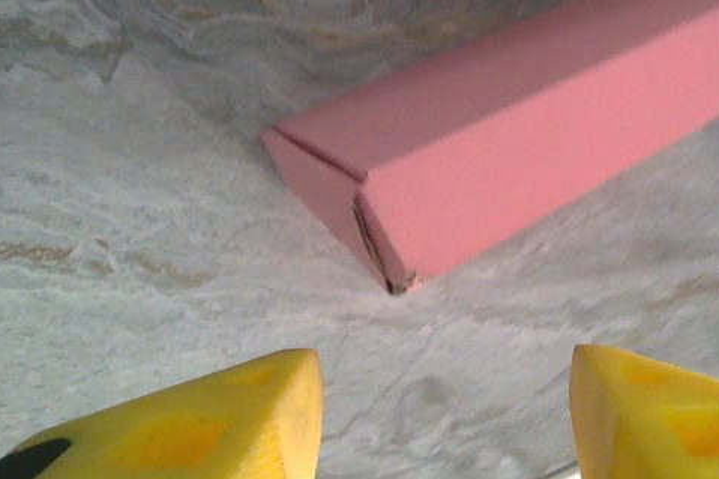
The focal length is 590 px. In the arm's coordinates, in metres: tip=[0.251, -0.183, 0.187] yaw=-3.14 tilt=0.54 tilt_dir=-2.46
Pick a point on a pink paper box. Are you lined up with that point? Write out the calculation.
Pink paper box: at (593, 104)
Going straight down, the gripper lands at: (270, 195)
Gap right in the picture ~ 0.063 m
Gap up in the picture ~ 0.042 m
Picture right, in the arm's axes = (cos(yaw), sin(yaw)) = (cos(-3.14), sin(-3.14)) = (-1.000, -0.002)
Picture up, in the arm's axes = (-sin(yaw), cos(yaw)) = (0.002, -1.000)
Move = gap right * picture right + gap up * picture up = 0.063 * (-1.000, -0.002) + 0.042 * (0.002, -1.000) = (-0.063, -0.042) m
Target = tip + move = (0.251, -0.183) + (-0.063, -0.042) = (0.188, -0.225) m
Length of the move = sqrt((-0.063)**2 + (-0.042)**2) = 0.076 m
Lined up (within 0.02 m)? 0.076 >= 0.02, so no
